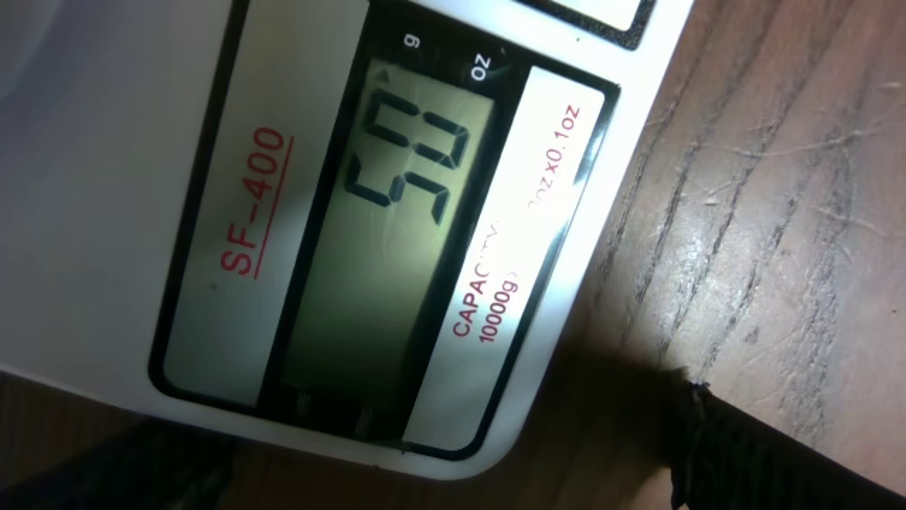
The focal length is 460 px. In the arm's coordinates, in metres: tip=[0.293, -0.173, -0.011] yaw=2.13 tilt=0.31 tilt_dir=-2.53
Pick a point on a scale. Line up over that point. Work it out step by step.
Scale: pixel (293, 275)
Spot straight below the gripper: (450, 418)
Gap right in the picture ~ -0.025 m
Gap up in the picture ~ 0.033 m
Picture right, in the arm's axes = (cos(yaw), sin(yaw)) = (cos(2.13), sin(2.13)) = (-0.531, 0.848)
Picture up, in the arm's axes = (-sin(yaw), cos(yaw)) = (-0.848, -0.531)
Move = gap right * picture right + gap up * picture up = -0.025 * (-0.531, 0.848) + 0.033 * (-0.848, -0.531) = (-0.015, -0.039) m
Goal = tip + move = (0.293, -0.173) + (-0.015, -0.039) = (0.278, -0.212) m
Distance to move = sqrt((-0.015)**2 + (-0.039)**2) = 0.042 m
Lined up already (within 0.02 m)? 0.042 >= 0.02, so no
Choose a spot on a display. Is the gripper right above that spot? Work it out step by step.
Display: pixel (419, 119)
Spot straight below the gripper: (450, 418)
Gap right in the picture ~ -0.005 m
Gap up in the picture ~ 0.058 m
Picture right, in the arm's axes = (cos(yaw), sin(yaw)) = (cos(2.13), sin(2.13)) = (-0.531, 0.848)
Picture up, in the arm's axes = (-sin(yaw), cos(yaw)) = (-0.848, -0.531)
Move = gap right * picture right + gap up * picture up = -0.005 * (-0.531, 0.848) + 0.058 * (-0.848, -0.531) = (-0.047, -0.035) m
Goal = tip + move = (0.293, -0.173) + (-0.047, -0.035) = (0.246, -0.208) m
Distance to move = sqrt((-0.047)**2 + (-0.035)**2) = 0.059 m
Lined up (within 0.02 m)? 0.059 >= 0.02, so no
